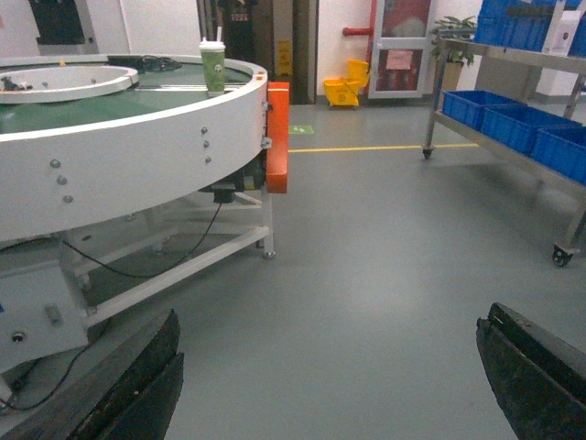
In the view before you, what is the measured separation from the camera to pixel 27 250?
1.032 metres

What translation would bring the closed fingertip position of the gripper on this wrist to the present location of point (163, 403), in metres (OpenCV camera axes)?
(-0.052, 0.032, 0.016)

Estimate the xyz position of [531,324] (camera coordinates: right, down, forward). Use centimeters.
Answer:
(5.5, 2.3, 8.7)

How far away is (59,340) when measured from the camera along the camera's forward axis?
3.620ft

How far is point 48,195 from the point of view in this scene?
2.795 feet

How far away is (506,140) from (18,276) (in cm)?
234.2

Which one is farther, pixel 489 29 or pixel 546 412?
pixel 489 29

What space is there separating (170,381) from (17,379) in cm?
150.5

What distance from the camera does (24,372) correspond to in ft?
4.133

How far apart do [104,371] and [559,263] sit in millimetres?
2158

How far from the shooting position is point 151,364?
8.3 centimetres

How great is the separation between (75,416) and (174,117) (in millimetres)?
1002

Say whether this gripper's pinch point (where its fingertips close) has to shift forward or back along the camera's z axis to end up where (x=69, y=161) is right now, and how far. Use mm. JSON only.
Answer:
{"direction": "forward", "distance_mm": 744}

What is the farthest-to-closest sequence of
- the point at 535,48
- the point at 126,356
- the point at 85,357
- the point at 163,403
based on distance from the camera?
1. the point at 535,48
2. the point at 85,357
3. the point at 163,403
4. the point at 126,356

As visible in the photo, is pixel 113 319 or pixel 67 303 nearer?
pixel 67 303

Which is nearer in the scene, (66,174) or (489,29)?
(66,174)

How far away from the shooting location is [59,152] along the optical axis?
0.827m

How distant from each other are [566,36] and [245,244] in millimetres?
1883

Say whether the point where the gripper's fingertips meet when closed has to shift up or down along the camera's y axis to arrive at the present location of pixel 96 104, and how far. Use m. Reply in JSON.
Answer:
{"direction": "up", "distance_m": 0.432}

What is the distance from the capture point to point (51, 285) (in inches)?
40.17

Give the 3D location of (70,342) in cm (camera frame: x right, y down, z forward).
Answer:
(-70.1, 34.3, 112.5)

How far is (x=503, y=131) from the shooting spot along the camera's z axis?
2157 mm

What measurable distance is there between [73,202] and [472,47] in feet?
8.132

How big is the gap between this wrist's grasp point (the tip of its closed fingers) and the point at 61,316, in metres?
1.224

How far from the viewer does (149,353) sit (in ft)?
0.271

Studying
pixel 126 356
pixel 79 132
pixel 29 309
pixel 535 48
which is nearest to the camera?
pixel 126 356

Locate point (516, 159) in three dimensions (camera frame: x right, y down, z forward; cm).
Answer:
(118.4, -38.5, 202.1)
